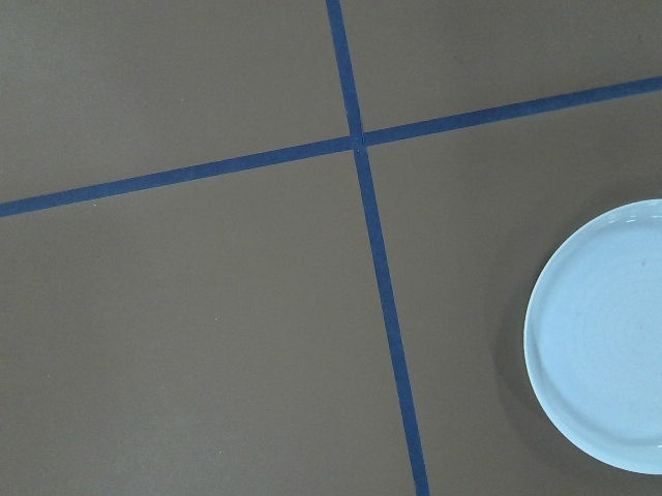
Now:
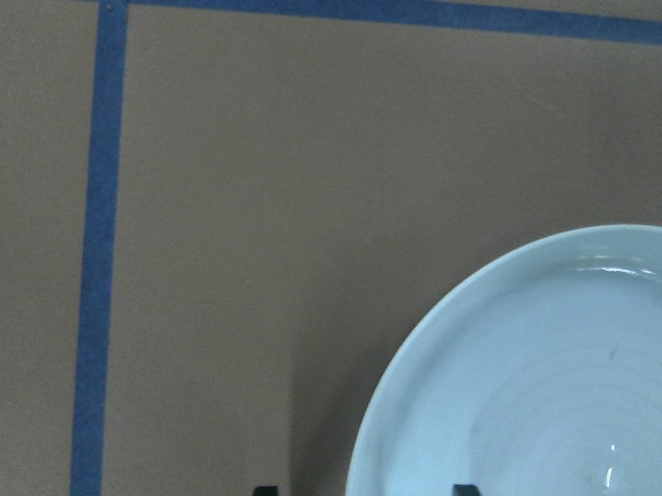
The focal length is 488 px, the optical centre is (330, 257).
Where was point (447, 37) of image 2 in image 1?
[523, 120]
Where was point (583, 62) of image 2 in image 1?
[600, 113]
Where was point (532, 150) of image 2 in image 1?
[579, 168]
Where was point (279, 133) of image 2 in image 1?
[448, 191]
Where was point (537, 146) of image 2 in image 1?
[582, 165]
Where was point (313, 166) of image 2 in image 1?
[468, 203]
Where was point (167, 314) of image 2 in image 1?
[414, 289]
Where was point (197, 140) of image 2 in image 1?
[409, 204]
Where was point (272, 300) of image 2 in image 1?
[462, 272]
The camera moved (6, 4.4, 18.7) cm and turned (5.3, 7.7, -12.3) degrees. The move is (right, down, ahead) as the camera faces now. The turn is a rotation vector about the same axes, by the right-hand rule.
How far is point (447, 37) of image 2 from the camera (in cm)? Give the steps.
Same point in image 1: (523, 120)
Lens distortion: small
With the camera's turn undone = (523, 120) rotated by (-5.3, -7.7, 12.3) degrees = (467, 207)
Disparity in y = 207 − 37 = 170 px
Pixels from centre = 207 − 257 = -50 px
Depth = (focal length × move down − pixels from centre × move ahead) ÷ disparity = (488 × 4.4 − (-50) × 18.7) ÷ 170 = (2147.2 − (-935)) ÷ 170 = 3082.2 ÷ 170 = 18.1 cm
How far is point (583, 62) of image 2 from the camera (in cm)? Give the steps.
Same point in image 1: (600, 113)
Lens distortion: small
With the camera's turn undone = (600, 113) rotated by (-5.3, -7.7, 12.3) degrees = (534, 217)
Disparity in y = 217 − 62 = 155 px
Pixels from centre = 217 − 257 = -40 px
Depth = (focal length × move down − pixels from centre × move ahead) ÷ disparity = (488 × 4.4 − (-40) × 18.7) ÷ 155 = (2147.2 − (-748)) ÷ 155 = 2895.2 ÷ 155 = 18.7 cm
